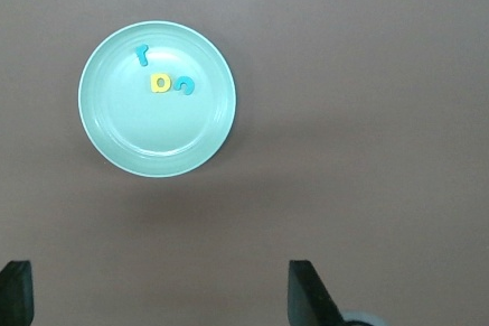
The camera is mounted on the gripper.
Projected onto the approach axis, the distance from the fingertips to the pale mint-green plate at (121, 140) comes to 405 mm.
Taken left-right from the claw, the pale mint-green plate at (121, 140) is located 79 mm left.
